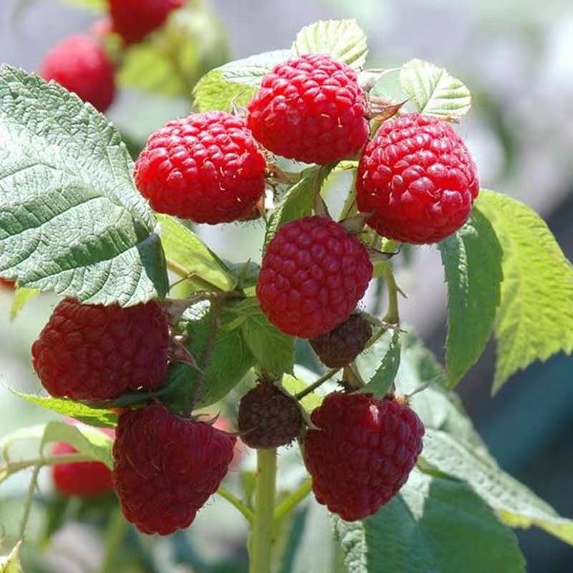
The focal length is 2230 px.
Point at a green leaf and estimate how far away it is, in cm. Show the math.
Position in the image: (470, 291)
Edge pixels: (453, 386), (478, 208)
Apparent span = sqrt((478 - 453)**2 + (386 - 208)**2) = 180 px
Physical span ~ 3.4 cm
Distance from the camera = focal length * physical span / apparent span = 2230 * 3.4 / 180 = 42.1 cm
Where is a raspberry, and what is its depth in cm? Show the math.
Position in the image: (102, 350)
Edge pixels: (33, 360), (169, 340)
Apparent span = sqrt((169 - 33)**2 + (360 - 340)**2) = 137 px
Physical span ~ 2.3 cm
Distance from the camera = focal length * physical span / apparent span = 2230 * 2.3 / 137 = 37.4 cm
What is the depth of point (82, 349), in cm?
37.7
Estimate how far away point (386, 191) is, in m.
0.377
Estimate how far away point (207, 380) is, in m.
0.395
